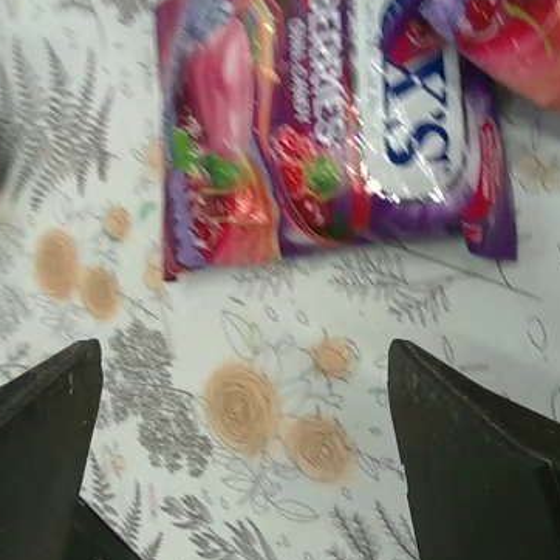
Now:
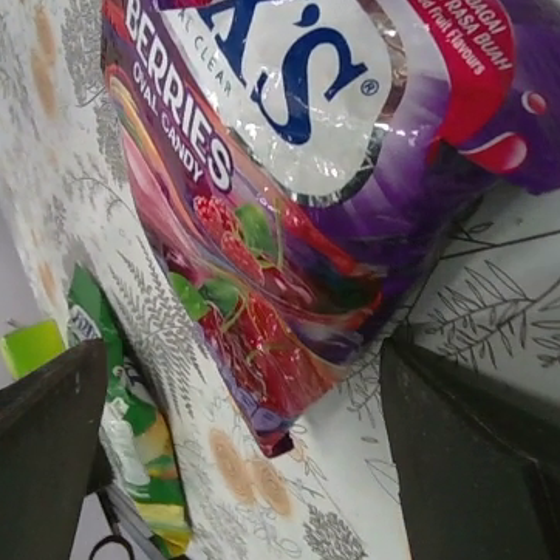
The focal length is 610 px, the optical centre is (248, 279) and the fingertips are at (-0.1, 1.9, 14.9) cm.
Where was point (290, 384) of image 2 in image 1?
[233, 248]
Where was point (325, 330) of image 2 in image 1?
[304, 239]
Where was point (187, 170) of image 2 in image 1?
[294, 110]
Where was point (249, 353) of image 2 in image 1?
[219, 217]
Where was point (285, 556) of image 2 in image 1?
[70, 344]
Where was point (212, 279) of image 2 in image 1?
[223, 159]
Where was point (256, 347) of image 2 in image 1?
[228, 216]
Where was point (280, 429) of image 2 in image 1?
[192, 268]
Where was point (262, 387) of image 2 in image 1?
[211, 240]
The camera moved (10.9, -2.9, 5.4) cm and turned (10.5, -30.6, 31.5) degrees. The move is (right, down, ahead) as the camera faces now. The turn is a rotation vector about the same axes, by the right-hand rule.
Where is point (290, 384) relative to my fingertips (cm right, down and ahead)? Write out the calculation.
Match in image 1: (233, 248)
Lens distortion: small
Without the rotation = (233, 248) rotated by (-10.5, 30.6, -31.5) degrees = (588, 276)
Parallax in x = 588 - 290 = 298 px
Pixels from centre = 588 - 248 = 340 px
Depth = (focal length * move right - pixels from centre * move ahead) / parallax = (610 * 10.9 - 340 * 5.4) / 298 = (6649 - 1836) / 298 = 4813 / 298 = 16.2 cm
Right of the camera = (x - centre x) * depth / focal length = (290 - 248) * 16.2 / 610 = 1.1 cm
Down from the camera = (y - centre y) * depth / focal length = (384 - 279) * 16.2 / 610 = 2.8 cm
From the fingertips = (right, down, depth) - fingertips = (1.1, 2.8, 16.2) - (-0.1, 1.9, 14.9) = (1.2, 0.9, 1.3) cm
Is that point where the fingertips would close? maybe
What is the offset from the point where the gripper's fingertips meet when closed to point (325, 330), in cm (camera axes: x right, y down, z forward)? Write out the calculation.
Match in image 1: (304, 239)
Lens distortion: small
Without the rotation = (304, 239) rotated by (-10.5, 30.6, -31.5) degrees = (664, 221)
Parallax in x = 664 - 325 = 339 px
Pixels from centre = 664 - 248 = 416 px
Depth = (focal length * move right - pixels from centre * move ahead) / parallax = (610 * 10.9 - 416 * 5.4) / 339 = (6649 - 2246.4) / 339 = 4402.6 / 339 = 13.0 cm
Right of the camera = (x - centre x) * depth / focal length = (325 - 248) * 13.0 / 610 = 1.6 cm
Down from the camera = (y - centre y) * depth / focal length = (330 - 279) * 13.0 / 610 = 1.1 cm
From the fingertips = (right, down, depth) - fingertips = (1.6, 1.1, 13.0) - (-0.1, 1.9, 14.9) = (1.7, -0.8, -1.9) cm
Is that point where the fingertips would close? no
